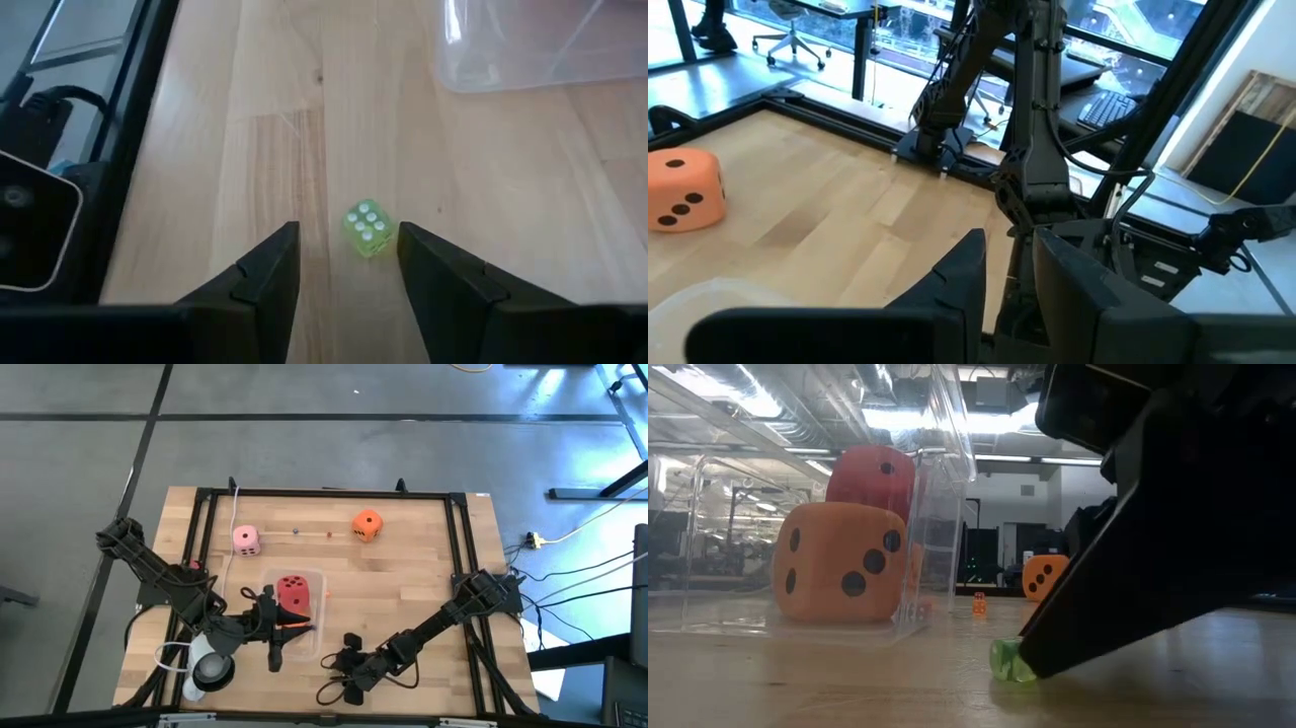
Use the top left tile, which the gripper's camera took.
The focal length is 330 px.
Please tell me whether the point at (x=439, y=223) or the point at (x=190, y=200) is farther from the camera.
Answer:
the point at (x=190, y=200)
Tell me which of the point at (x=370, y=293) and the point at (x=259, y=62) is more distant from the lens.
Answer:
the point at (x=259, y=62)
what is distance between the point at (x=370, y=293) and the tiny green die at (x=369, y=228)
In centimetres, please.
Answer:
2.1 cm
